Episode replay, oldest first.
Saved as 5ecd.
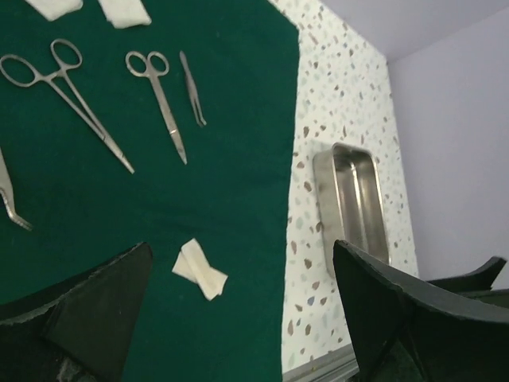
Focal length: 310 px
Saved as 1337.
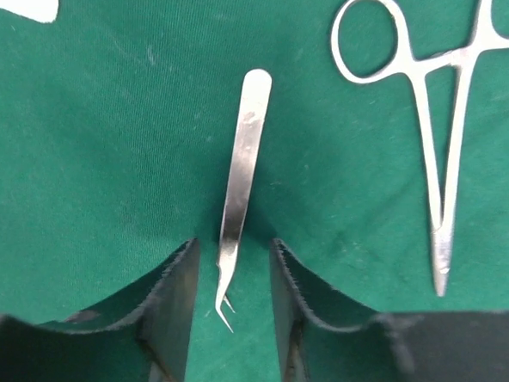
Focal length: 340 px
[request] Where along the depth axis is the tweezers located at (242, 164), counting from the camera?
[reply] 13cm.
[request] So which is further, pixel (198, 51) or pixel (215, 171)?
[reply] Pixel (215, 171).
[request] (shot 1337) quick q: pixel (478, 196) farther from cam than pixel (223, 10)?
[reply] Yes.
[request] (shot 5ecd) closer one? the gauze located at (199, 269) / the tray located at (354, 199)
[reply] The gauze.
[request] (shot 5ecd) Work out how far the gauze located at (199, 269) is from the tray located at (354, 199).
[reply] 39cm.
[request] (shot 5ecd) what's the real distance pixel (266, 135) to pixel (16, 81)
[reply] 30cm.
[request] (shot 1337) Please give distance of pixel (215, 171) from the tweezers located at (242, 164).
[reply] 1cm.
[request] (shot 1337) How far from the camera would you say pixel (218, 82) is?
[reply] 12cm.
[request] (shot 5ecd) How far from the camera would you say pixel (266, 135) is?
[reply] 47cm.
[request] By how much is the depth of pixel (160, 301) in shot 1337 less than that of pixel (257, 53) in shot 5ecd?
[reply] 41cm.
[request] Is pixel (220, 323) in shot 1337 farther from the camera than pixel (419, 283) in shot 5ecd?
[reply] Yes.
